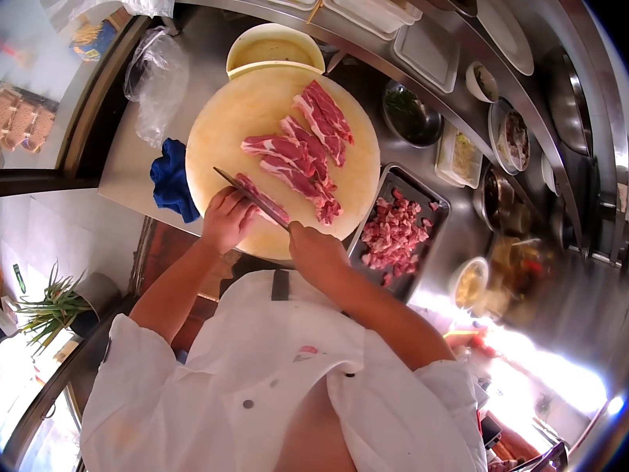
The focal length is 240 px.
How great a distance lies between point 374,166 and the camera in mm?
587

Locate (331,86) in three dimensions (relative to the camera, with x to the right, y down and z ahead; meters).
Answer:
(0.051, -0.368, 0.515)

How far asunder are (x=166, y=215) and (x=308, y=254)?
1.281 feet

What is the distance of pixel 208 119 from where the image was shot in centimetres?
45.6

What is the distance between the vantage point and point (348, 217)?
59.2cm

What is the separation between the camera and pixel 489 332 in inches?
98.42

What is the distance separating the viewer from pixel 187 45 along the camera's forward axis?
485mm

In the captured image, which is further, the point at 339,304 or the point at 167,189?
the point at 167,189

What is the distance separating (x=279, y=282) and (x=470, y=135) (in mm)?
610

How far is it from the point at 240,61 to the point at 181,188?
1.227ft

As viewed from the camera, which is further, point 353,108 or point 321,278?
point 353,108

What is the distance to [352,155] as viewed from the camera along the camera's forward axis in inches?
22.19

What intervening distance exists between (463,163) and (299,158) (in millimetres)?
610

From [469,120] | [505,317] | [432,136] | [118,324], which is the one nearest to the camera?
[118,324]

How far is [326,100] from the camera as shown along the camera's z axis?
50.5cm

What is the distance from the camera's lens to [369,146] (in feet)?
1.87

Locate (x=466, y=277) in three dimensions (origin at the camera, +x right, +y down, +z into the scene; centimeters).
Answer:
(58.4, 16.2, 77.8)

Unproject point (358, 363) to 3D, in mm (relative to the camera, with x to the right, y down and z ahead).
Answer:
(58, 159, 268)

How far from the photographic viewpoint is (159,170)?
0.49 m

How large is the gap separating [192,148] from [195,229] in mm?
202

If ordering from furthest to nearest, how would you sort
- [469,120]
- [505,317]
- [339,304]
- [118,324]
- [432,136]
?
[505,317]
[432,136]
[469,120]
[339,304]
[118,324]

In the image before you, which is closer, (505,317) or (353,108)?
(353,108)

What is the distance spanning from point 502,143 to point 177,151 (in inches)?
32.69
